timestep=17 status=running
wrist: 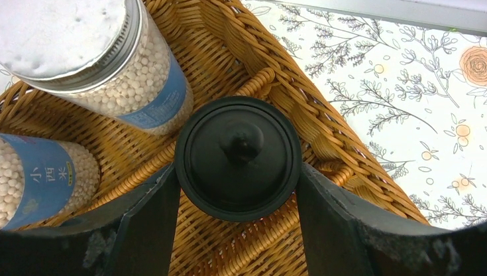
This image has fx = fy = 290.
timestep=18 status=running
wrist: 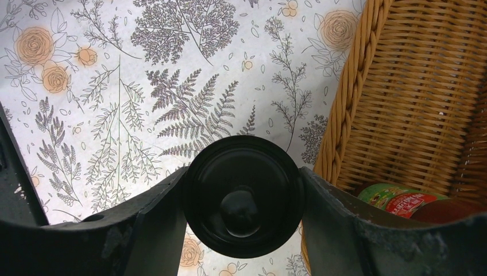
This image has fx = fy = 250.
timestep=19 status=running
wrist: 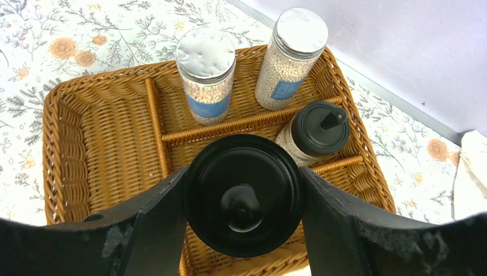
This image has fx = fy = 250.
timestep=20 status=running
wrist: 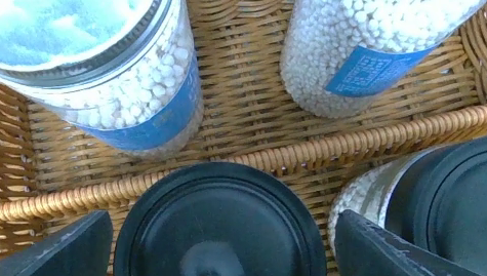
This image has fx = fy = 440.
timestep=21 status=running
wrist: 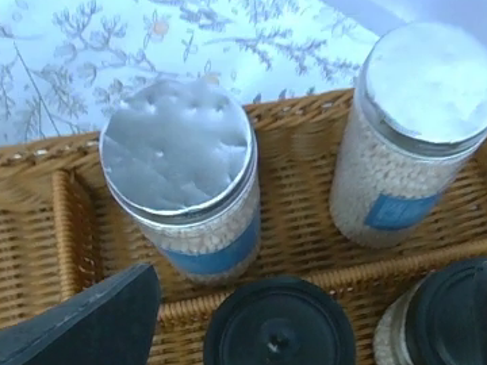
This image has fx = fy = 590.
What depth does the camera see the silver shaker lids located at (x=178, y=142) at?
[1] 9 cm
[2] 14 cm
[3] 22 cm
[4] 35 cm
3
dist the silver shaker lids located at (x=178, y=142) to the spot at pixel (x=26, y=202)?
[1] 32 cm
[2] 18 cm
2
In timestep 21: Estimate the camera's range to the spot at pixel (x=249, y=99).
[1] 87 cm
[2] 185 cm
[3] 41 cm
3
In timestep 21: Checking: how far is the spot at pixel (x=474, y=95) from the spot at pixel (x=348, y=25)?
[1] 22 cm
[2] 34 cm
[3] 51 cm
1
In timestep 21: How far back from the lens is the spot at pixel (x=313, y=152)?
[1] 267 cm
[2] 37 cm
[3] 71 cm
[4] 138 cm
2
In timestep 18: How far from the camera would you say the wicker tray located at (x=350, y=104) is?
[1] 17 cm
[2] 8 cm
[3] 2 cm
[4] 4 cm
1
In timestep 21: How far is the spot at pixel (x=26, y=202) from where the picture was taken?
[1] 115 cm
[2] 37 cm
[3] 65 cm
2
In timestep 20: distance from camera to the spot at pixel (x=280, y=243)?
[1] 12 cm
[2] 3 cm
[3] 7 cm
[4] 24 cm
1
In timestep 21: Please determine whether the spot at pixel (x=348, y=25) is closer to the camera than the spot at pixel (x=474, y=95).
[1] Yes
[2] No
2
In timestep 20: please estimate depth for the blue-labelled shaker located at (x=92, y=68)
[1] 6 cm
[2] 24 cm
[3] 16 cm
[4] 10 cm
4
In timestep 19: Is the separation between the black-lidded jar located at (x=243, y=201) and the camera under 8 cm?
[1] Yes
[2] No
2
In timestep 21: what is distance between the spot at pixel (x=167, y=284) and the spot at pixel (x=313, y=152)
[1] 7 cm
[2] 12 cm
2
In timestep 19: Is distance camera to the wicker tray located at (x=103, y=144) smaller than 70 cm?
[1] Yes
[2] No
1
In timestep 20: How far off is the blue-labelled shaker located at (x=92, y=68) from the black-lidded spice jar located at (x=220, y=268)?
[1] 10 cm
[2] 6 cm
2
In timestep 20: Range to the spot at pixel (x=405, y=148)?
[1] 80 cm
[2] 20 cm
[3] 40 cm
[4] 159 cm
2
